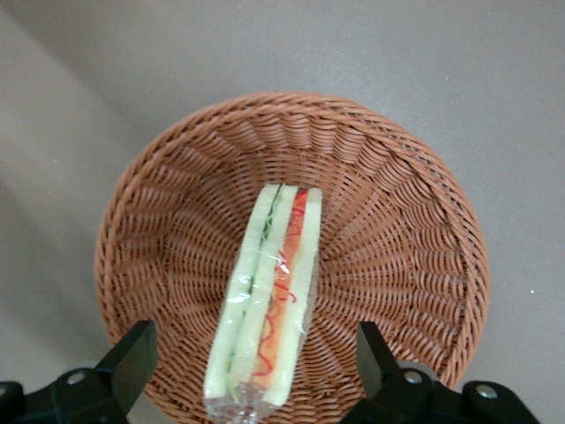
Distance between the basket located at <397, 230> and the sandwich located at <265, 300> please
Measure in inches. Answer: 5.1
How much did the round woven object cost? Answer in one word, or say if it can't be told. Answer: Unknown
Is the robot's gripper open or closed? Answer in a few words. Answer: It is open
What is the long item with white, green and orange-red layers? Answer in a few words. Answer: A sandwich
